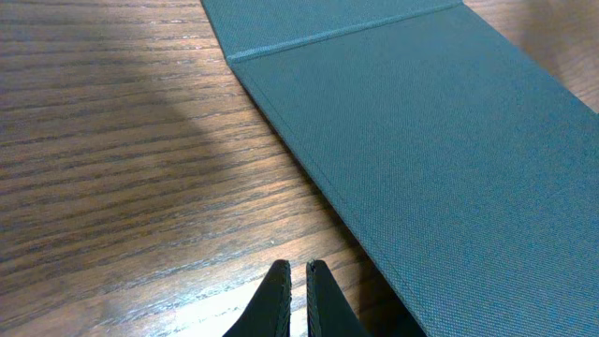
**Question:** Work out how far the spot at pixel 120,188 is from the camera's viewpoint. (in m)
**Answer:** 0.119 m

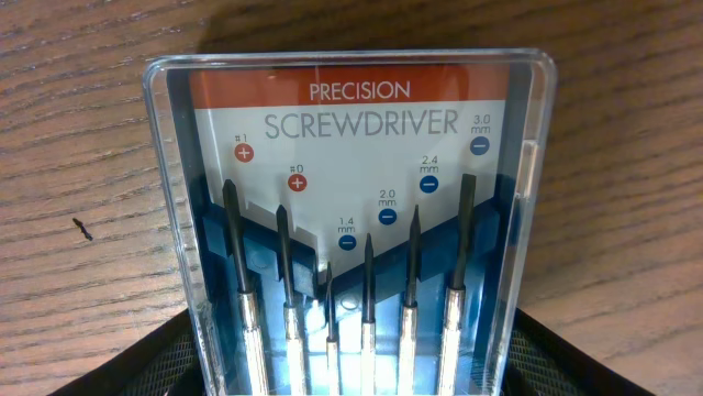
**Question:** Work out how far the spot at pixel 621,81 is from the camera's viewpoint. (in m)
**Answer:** 0.073 m

